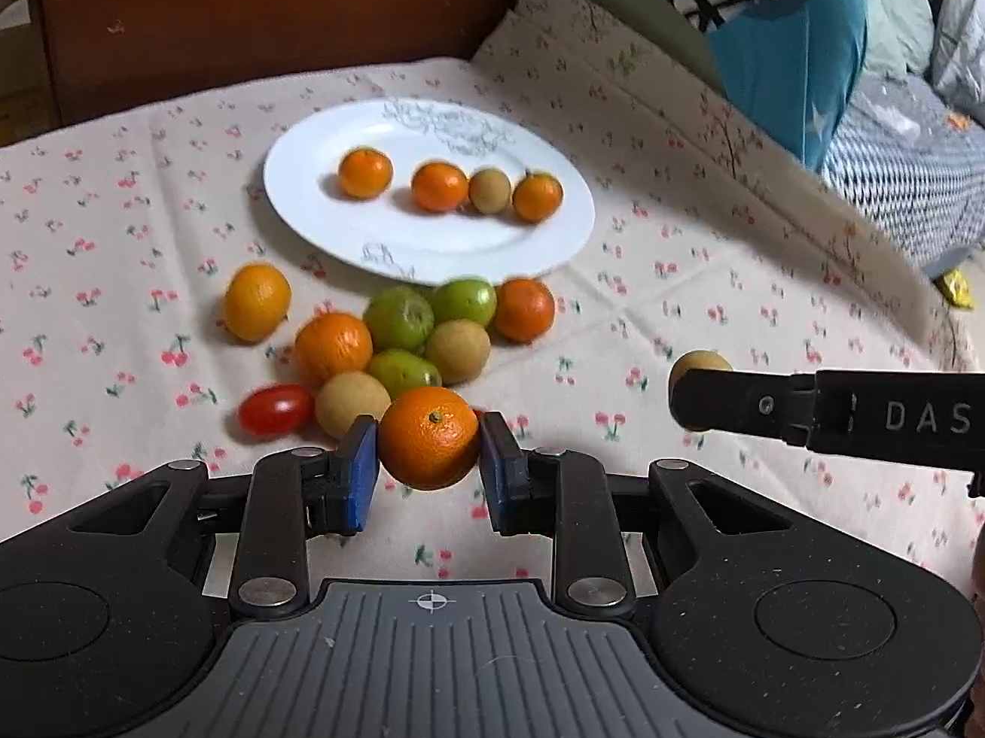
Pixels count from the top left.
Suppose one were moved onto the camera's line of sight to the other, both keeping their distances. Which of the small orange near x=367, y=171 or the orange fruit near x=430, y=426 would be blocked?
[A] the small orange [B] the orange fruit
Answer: A
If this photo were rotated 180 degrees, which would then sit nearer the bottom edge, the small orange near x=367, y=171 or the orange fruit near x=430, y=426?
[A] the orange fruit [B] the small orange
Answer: B
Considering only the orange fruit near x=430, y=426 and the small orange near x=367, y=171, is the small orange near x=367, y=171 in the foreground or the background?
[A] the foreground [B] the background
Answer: B
